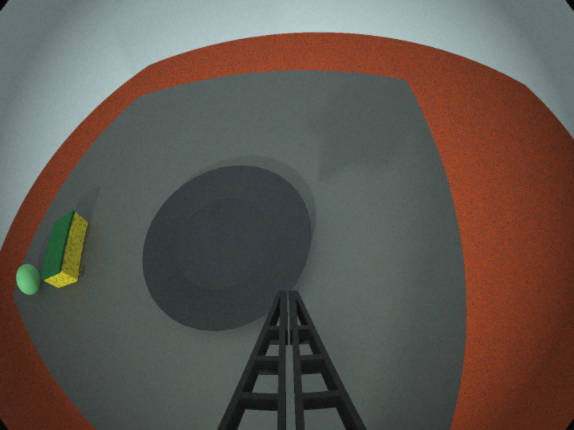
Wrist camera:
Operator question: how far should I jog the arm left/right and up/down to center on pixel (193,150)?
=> 142 mm to the left; 71 mm up
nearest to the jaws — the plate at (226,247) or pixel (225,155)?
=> the plate
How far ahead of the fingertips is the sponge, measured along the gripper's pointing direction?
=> 84 mm
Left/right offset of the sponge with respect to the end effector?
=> 316 mm to the left
